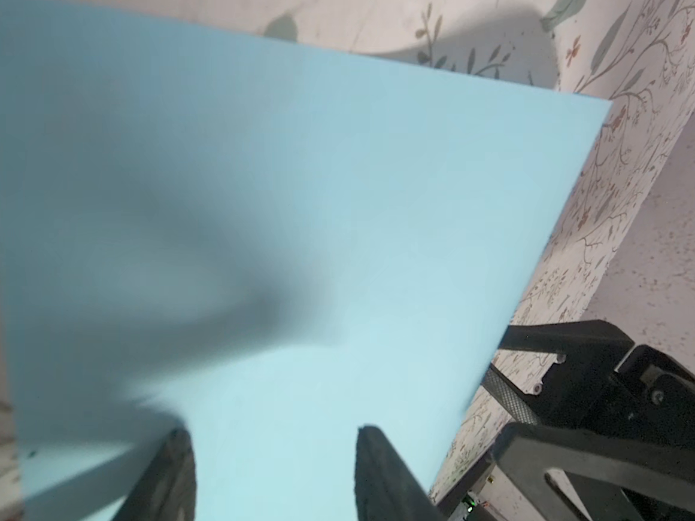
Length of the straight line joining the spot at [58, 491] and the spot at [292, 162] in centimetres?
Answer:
7.6 cm.
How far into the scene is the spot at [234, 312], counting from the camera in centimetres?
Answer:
8.8 cm.
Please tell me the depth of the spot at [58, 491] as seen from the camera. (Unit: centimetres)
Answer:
7.4 cm.
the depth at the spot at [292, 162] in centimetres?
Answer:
8.0 cm.
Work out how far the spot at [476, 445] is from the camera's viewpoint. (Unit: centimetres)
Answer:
43.5 cm.
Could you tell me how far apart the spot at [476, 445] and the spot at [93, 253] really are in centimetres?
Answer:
44.3 cm.
